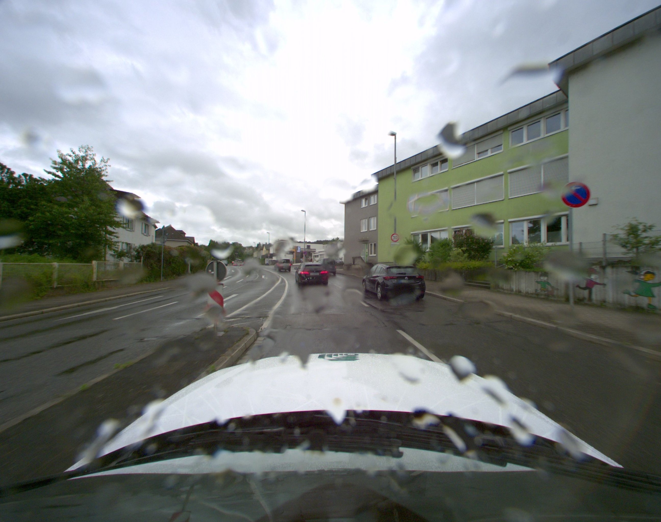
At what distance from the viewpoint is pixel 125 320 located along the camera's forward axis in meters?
6.97

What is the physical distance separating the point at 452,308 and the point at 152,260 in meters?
19.2

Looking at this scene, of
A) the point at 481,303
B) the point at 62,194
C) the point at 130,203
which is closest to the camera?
the point at 481,303

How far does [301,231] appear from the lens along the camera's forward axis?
147 ft

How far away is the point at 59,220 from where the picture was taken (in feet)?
45.0

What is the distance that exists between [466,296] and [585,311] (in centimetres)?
333

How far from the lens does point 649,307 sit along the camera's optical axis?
20.2 ft

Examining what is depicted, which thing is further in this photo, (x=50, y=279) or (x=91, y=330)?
(x=50, y=279)

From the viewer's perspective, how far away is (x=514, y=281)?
10044mm

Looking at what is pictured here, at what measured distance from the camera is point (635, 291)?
6451 millimetres

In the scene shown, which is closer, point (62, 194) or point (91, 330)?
point (91, 330)

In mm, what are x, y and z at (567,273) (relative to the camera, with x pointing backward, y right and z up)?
(-8023, 7539, -447)

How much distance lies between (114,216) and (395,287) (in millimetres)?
17714

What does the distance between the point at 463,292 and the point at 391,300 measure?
3727 millimetres

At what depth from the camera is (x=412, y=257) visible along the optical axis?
2023 centimetres

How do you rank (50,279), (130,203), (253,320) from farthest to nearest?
(130,203) → (50,279) → (253,320)

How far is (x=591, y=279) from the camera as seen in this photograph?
7.49 m

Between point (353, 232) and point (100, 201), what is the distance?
25801mm

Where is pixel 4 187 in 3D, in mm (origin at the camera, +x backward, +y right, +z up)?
(-13063, -17473, 3750)

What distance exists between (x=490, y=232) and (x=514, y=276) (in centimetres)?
796

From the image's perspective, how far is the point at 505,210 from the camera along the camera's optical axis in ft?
53.7

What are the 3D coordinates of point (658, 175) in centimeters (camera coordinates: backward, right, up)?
(-961, 1254, 323)

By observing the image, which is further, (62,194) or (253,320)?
(62,194)
